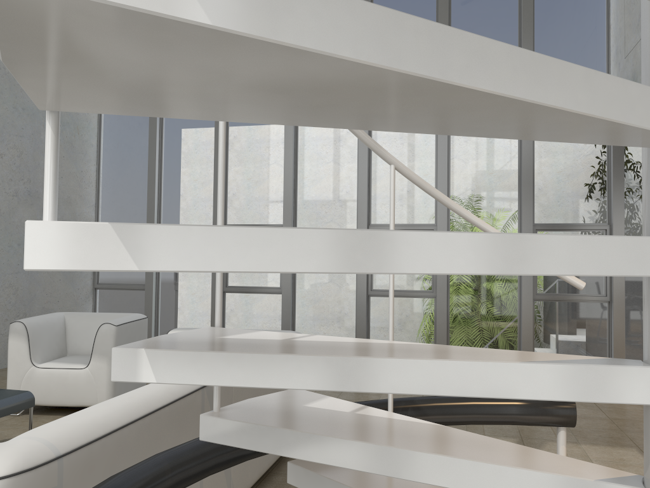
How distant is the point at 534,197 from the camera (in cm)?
626

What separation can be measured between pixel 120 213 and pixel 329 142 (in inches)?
116

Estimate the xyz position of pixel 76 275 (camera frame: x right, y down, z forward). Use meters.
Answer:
(-3.14, 0.40, 7.11)

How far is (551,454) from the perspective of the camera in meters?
1.06

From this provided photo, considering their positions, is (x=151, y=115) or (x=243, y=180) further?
(x=243, y=180)

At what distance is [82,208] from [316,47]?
7398mm

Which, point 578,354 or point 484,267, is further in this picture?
point 578,354

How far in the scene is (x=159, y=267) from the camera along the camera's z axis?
695 millimetres

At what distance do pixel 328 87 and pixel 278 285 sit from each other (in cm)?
636

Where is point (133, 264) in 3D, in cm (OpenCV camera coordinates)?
(-23, 2, 69)

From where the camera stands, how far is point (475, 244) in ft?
2.56

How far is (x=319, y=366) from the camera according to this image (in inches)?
37.2

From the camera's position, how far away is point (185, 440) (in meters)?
2.00

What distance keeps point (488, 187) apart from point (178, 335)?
5690mm

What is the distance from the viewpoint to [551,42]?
6279 millimetres

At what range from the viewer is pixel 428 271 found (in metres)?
0.76

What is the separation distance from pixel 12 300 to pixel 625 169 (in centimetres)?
676

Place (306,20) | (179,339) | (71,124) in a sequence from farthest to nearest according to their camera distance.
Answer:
(71,124)
(179,339)
(306,20)

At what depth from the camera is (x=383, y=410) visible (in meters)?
1.36

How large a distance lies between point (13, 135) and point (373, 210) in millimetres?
4060

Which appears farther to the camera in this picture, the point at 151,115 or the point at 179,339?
the point at 179,339

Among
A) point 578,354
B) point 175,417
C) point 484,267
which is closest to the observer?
point 484,267

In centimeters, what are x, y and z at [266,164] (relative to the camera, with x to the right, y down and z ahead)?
(-72, -98, 699)
